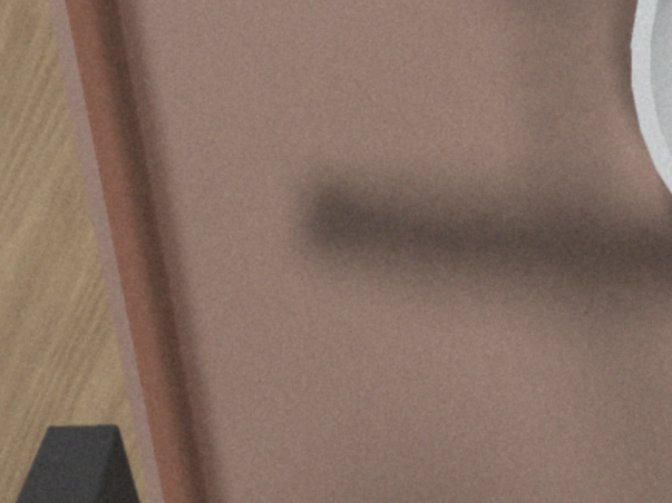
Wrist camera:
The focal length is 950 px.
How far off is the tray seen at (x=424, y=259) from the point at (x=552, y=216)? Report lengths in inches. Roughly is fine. 1in
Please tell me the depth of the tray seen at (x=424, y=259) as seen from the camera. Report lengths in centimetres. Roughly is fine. 19cm
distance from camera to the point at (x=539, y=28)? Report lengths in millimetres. 175mm
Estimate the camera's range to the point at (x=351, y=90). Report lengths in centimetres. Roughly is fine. 19cm
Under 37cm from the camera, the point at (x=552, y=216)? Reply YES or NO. YES
